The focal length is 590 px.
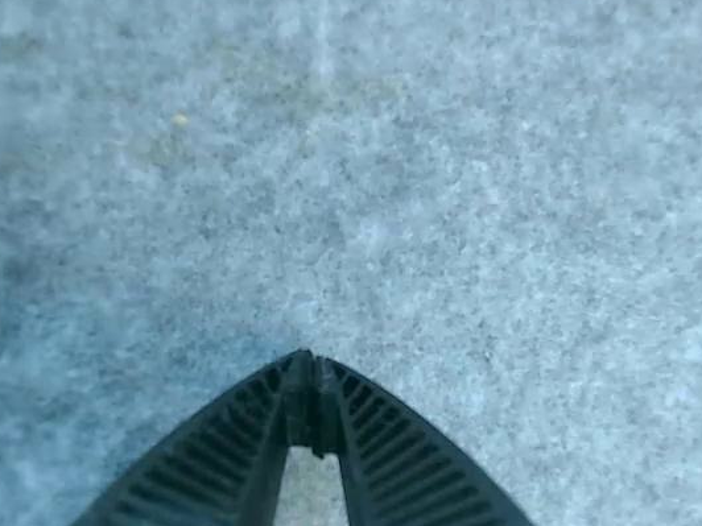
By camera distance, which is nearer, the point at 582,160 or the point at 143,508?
the point at 143,508

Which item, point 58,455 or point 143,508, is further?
point 58,455

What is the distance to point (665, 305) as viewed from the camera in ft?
0.451

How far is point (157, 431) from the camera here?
0.124m

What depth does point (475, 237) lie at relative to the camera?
13.3 centimetres

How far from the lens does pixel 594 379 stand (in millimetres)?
134

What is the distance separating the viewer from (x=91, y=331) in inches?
4.84

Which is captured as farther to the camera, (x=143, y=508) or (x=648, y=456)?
(x=648, y=456)

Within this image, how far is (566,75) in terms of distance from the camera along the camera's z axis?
137 mm

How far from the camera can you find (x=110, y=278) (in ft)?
0.406

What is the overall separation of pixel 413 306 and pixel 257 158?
0.154 feet

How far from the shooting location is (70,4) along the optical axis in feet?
0.407

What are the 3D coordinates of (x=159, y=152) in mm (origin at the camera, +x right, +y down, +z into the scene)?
(-40, -23, 126)

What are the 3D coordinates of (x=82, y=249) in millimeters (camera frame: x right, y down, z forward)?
(-55, -3, 123)

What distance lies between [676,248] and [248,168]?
100 mm

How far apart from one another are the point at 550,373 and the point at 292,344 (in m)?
0.058

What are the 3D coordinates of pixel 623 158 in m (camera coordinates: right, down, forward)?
(0.063, -0.024, 0.138)

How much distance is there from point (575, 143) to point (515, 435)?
68 mm

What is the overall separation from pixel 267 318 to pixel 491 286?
0.050 meters

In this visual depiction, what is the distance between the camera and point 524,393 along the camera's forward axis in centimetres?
13.3

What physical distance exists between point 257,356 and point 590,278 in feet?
0.252
